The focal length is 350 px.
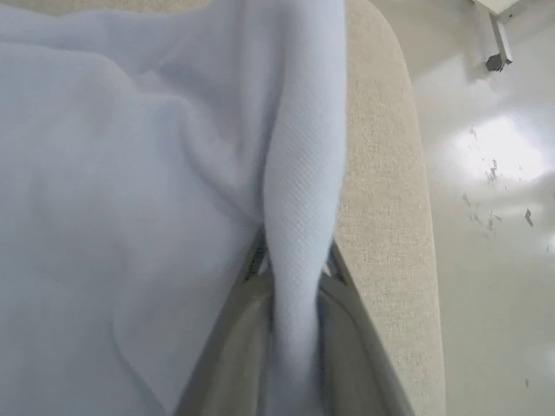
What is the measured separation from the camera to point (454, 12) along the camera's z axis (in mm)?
1165

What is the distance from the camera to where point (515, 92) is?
1.242m

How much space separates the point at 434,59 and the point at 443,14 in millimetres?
224

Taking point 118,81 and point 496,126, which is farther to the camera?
point 496,126

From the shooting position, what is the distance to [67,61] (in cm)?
13.4

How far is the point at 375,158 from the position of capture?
29.0 cm

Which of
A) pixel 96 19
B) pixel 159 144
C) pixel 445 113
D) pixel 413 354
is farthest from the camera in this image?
pixel 445 113

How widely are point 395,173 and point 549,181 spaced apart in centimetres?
122.3

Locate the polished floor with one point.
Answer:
(503, 192)

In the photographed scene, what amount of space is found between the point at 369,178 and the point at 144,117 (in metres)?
0.193

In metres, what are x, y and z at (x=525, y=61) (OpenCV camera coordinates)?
(0.964, -0.571, 1.325)

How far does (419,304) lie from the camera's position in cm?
27.2

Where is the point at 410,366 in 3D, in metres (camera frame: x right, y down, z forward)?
(0.095, 0.113, 0.253)

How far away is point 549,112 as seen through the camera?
4.329 feet

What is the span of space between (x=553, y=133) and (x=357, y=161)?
1434mm

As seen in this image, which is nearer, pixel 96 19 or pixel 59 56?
pixel 59 56

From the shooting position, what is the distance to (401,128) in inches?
12.57

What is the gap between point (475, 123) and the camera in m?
1.045
